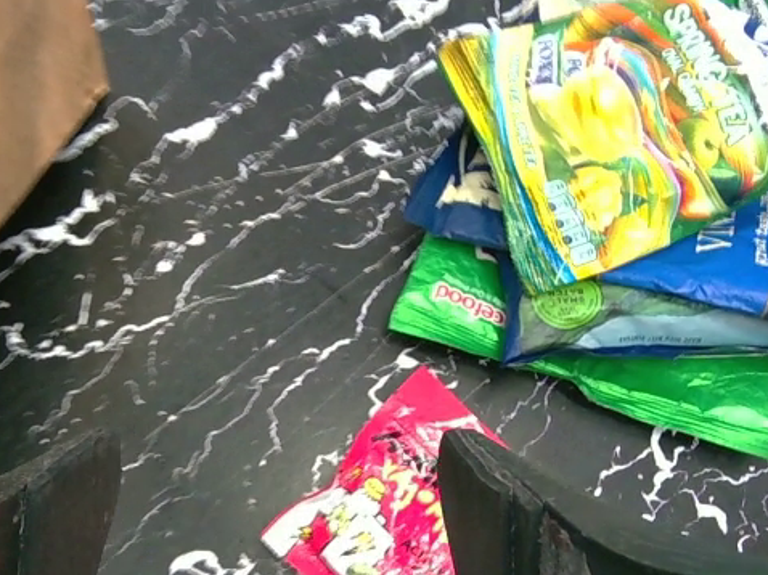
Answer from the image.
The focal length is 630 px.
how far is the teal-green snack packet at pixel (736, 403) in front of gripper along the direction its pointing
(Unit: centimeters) Looks like 8.2cm.
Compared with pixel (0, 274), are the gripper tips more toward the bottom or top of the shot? The gripper tips are nearer the bottom of the shot than pixel (0, 274).
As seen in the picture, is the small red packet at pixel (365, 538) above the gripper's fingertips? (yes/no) No.
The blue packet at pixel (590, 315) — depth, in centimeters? It's about 27.8cm away.
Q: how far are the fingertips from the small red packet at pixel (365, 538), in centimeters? Estimated at 13.2cm.
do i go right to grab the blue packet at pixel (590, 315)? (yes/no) Yes
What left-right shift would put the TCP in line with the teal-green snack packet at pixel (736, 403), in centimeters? Something like 20.0cm to the right.
